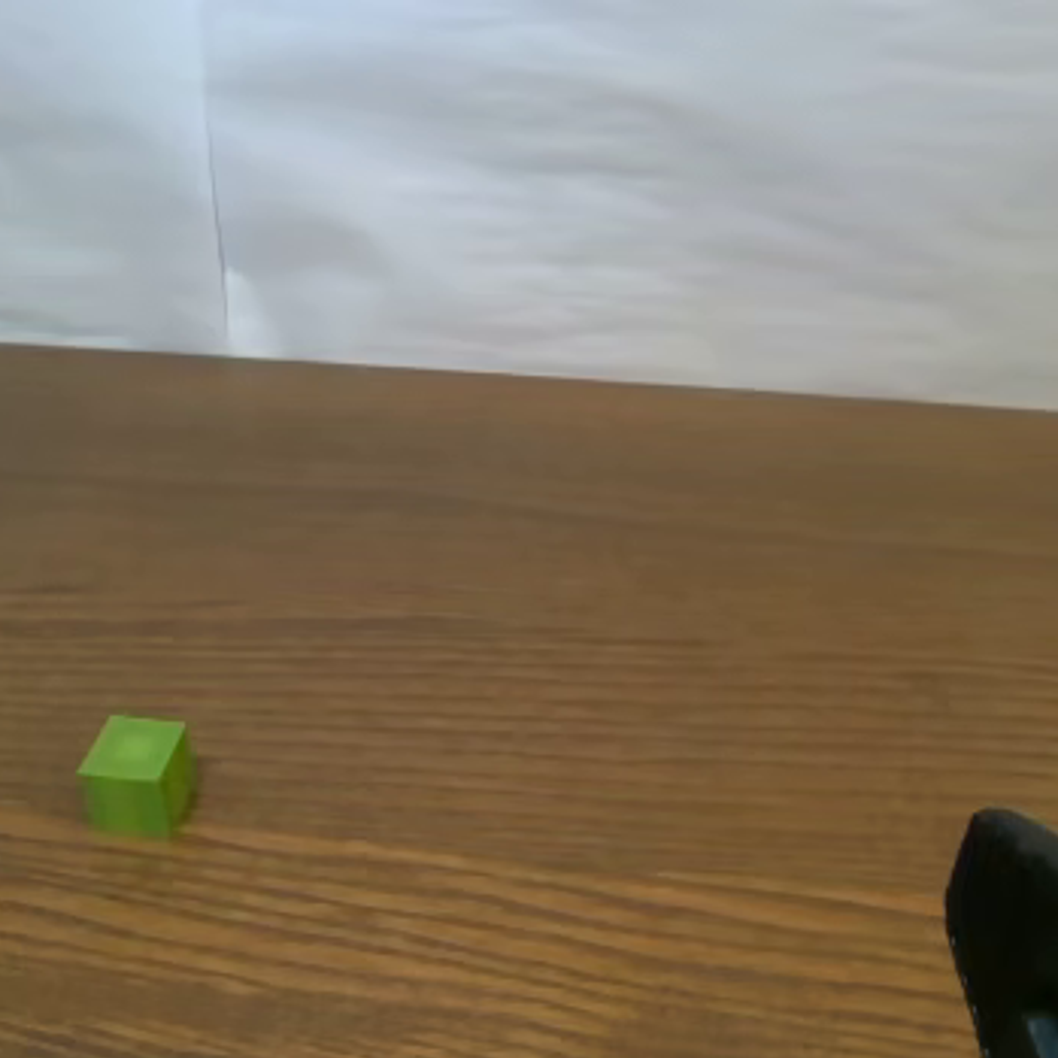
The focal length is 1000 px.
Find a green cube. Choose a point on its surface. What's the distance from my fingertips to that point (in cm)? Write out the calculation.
Where the fingertips would meet: pixel (462, 861), depth ~ 9.9 cm
Green cube: pixel (137, 771), depth ~ 30.8 cm
Ahead = object depth - fingertip depth = 30.8 - 9.9 = 20.9 cm
Right of the fingertips ~ -10.0 cm
Down from the fingertips ~ 3.6 cm
Straight-line distance = sqrt(ahead**2 + right**2 + down**2) = sqrt(20.9**2 + (-10.0)**2 + 3.6**2) = 23.4 cm
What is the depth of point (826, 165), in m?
0.555
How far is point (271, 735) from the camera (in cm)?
35.7
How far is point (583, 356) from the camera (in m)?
0.635
